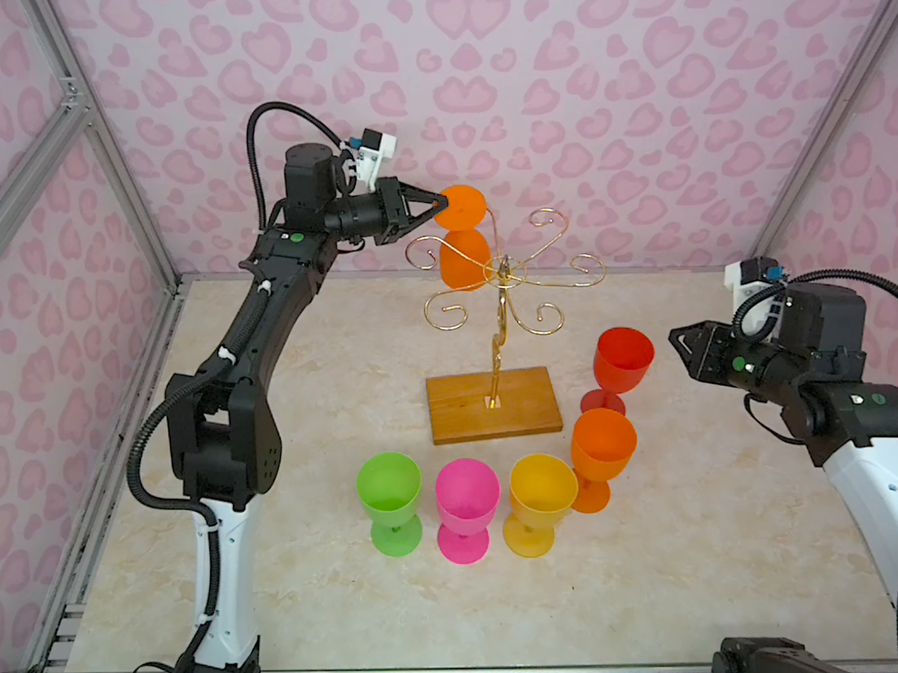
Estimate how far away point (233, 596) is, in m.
0.628
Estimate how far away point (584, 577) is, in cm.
85.6
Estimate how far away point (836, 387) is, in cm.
52.5
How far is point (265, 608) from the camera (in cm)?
83.3
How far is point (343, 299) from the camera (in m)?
1.200
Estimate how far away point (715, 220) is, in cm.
117.8
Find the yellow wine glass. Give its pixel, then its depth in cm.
(544, 487), 80.4 cm
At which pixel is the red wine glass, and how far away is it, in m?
(623, 358), 0.905 m
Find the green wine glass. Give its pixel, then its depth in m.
(389, 485), 0.829 m
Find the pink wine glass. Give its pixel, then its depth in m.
(469, 489), 0.821 m
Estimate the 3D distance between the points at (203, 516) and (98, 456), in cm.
54.9
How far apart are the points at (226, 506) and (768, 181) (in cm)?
106.1
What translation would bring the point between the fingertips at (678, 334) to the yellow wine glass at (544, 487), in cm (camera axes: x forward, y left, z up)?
3.4, 16.4, -20.3
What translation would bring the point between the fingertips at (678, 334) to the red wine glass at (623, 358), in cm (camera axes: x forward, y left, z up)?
13.5, 2.7, -3.7
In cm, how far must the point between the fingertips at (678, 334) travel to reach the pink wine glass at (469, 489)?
33.9
